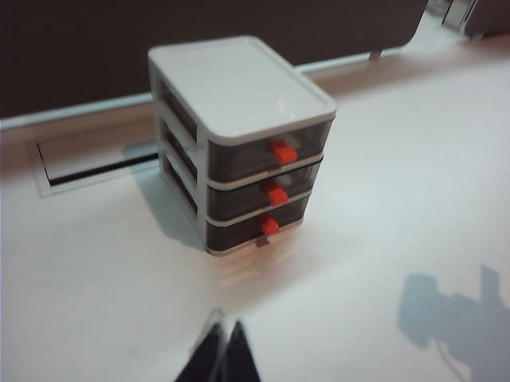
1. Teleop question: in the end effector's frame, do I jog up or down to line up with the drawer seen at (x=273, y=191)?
Down
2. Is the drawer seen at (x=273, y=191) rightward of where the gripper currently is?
Yes
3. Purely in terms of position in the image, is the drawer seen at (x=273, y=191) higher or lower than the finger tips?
Higher
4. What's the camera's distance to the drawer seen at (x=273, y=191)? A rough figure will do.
358 millimetres
